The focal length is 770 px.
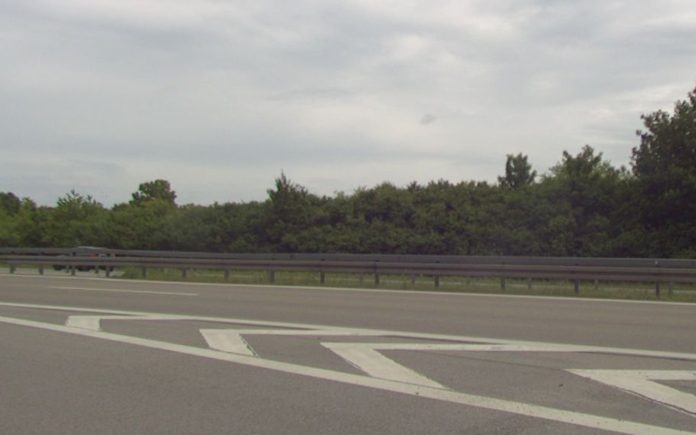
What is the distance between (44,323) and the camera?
13311 millimetres

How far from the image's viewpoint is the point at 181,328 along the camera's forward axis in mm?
12359

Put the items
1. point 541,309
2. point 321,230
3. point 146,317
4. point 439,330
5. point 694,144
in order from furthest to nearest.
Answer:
point 321,230 > point 694,144 > point 541,309 > point 146,317 > point 439,330

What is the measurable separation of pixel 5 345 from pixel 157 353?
2679 mm

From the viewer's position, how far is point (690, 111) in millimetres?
35994

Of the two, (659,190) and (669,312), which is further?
(659,190)

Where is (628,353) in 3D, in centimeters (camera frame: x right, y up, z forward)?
(338, -159, 896)

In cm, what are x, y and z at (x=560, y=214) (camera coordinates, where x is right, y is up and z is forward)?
(1125, 15, 3961)

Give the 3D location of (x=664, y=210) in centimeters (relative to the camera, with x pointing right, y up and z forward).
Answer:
(1546, 30, 3621)

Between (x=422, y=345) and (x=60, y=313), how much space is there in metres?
8.28

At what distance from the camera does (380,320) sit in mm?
13145

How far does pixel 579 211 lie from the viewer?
39.6m

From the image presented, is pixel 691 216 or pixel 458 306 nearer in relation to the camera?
pixel 458 306

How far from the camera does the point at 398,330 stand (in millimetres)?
11520

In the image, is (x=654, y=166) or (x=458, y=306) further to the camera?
(x=654, y=166)

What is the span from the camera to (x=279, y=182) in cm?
5009

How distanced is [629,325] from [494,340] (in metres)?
2.99

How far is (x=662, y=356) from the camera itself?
8.62 metres

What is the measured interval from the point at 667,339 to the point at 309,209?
1619 inches

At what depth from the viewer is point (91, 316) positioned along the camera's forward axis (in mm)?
14586

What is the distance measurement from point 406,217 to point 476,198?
176 inches

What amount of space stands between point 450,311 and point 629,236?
24832 mm

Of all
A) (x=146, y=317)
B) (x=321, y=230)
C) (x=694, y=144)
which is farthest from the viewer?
(x=321, y=230)
